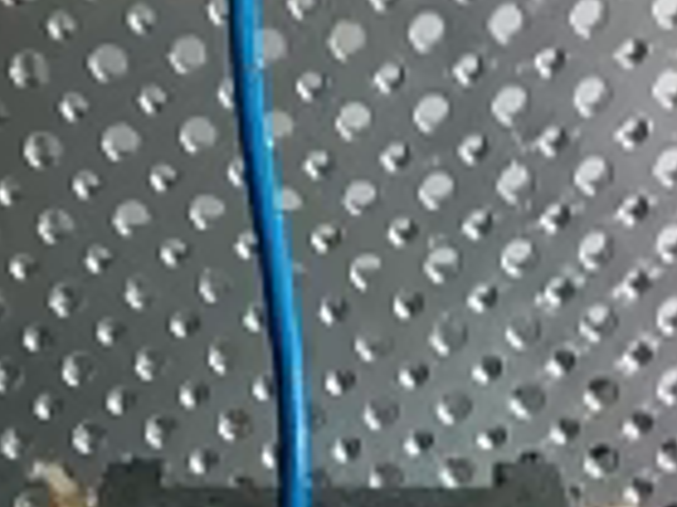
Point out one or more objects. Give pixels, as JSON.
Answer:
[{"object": "blue cable", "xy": [260, 109]}]

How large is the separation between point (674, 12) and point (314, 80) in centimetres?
9.1

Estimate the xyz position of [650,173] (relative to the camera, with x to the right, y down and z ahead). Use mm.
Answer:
(80, -20, 381)

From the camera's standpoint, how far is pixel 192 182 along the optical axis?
37.8 cm

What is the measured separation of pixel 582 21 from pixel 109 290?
0.139m

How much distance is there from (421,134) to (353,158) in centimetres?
1.8

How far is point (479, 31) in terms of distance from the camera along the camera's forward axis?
0.370 m

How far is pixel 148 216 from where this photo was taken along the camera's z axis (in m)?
0.382

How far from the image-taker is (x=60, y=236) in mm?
383

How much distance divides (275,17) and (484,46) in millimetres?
53

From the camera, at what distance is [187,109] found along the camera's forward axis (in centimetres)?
37.3

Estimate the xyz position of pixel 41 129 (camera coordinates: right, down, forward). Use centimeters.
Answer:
(-7.5, -3.1, 37.4)

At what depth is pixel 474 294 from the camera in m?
0.393

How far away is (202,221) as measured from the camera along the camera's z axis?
384 mm

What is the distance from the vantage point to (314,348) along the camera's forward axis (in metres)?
0.392
